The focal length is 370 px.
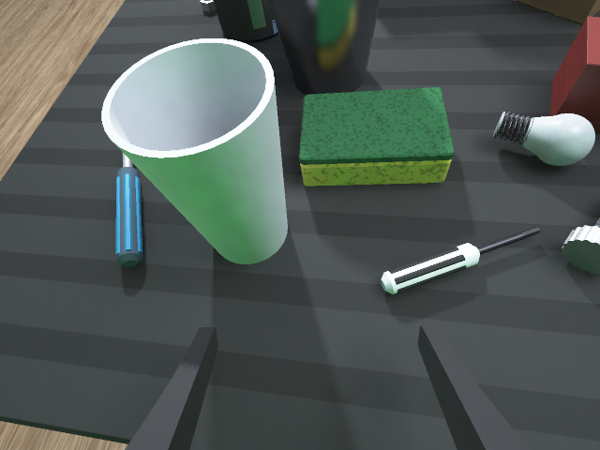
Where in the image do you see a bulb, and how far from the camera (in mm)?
(549,136), 209 mm

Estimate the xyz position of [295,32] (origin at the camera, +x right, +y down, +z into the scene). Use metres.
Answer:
(-0.003, -0.121, 0.233)

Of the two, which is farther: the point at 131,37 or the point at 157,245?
the point at 131,37

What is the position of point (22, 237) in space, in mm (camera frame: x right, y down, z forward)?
(-183, 8, 244)

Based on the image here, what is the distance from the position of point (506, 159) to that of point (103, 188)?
0.27 m

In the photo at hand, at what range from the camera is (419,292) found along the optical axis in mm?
194

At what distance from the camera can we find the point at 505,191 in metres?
0.22

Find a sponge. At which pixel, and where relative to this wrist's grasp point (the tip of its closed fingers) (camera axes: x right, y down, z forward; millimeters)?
[375,138], offset (37, -95, 68)

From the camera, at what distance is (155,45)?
34.5 centimetres

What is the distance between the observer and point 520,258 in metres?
0.20

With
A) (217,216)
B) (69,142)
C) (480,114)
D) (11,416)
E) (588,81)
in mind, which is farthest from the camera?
(69,142)

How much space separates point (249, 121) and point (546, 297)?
0.552 feet

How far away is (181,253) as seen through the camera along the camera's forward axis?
0.734ft

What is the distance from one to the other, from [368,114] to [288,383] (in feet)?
0.52

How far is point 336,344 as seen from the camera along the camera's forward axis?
0.609 ft

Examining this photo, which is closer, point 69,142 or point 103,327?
point 103,327

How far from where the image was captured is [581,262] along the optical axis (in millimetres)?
187

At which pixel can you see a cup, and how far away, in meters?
(199,112), 0.180 meters

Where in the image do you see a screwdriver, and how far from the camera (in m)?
(442, 263), 0.188 m

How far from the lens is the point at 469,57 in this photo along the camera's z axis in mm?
285

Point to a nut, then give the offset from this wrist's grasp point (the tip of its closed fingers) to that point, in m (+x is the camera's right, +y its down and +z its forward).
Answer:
(207, 5), offset (-0.096, -0.256, 0.210)

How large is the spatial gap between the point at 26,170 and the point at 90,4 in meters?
2.64
